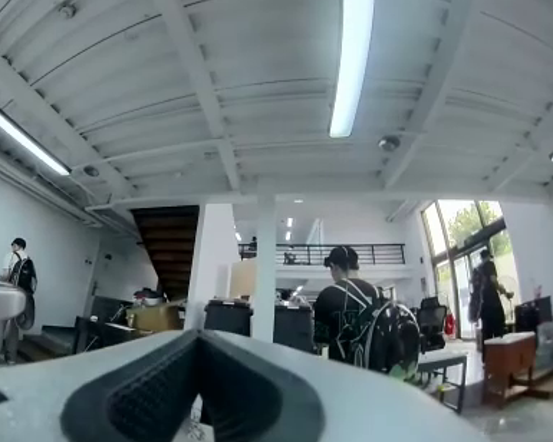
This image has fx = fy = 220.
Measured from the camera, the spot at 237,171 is eight feet away.
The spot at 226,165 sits eight feet from the camera.
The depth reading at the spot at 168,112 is six feet.
